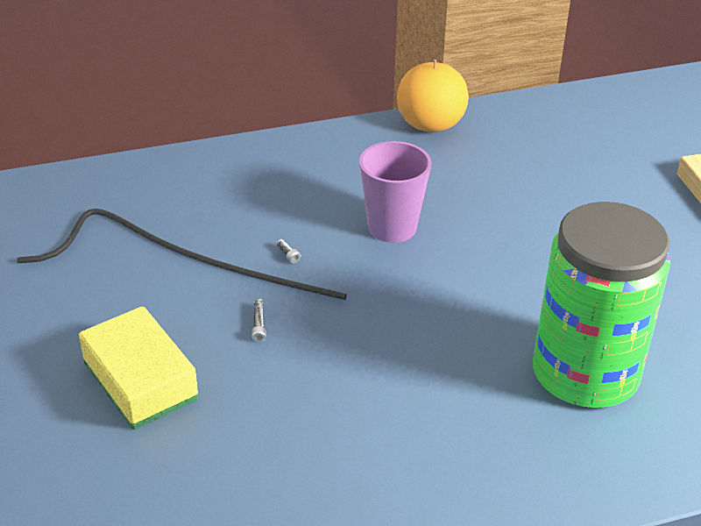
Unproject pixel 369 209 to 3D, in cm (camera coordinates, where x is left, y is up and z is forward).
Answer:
(-1.8, 5.0, 106.8)

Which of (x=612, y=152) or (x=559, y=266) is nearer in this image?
(x=559, y=266)

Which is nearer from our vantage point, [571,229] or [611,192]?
[571,229]

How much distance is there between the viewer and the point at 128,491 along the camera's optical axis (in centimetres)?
85.1

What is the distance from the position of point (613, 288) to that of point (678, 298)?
21.8cm

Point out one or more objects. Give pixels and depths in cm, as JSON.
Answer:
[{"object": "cup", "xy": [393, 197], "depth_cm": 103.8}, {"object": "jar", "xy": [600, 303], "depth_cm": 84.5}]

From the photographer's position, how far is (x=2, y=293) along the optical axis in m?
1.020

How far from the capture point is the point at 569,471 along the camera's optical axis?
2.860ft

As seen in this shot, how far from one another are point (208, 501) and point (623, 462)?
319 millimetres

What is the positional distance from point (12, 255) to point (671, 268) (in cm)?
61.5

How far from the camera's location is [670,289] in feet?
3.397

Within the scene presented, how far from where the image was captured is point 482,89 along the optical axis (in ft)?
8.277

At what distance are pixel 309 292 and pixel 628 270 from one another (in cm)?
31.3

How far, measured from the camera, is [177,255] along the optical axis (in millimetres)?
1063

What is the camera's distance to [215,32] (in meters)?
3.311

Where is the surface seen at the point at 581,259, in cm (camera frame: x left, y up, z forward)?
(-17.0, 0.3, 83.5)

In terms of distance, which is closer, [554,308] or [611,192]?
[554,308]

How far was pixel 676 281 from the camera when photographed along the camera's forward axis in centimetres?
104.4
